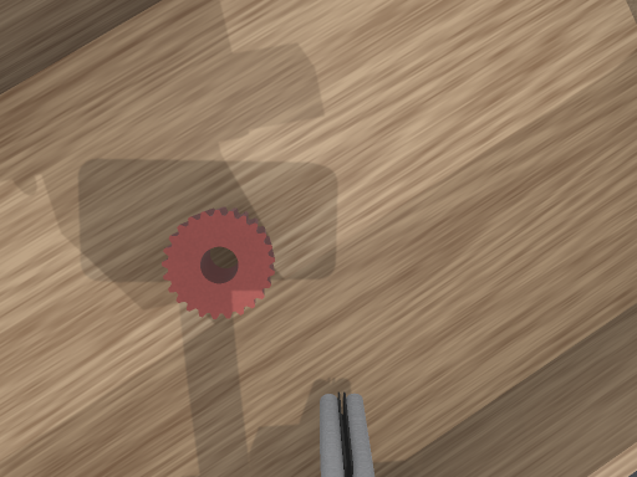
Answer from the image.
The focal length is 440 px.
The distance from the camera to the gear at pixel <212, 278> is 4.7 inches.
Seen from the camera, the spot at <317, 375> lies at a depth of 5.8 inches.
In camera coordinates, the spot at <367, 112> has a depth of 5.5 inches.
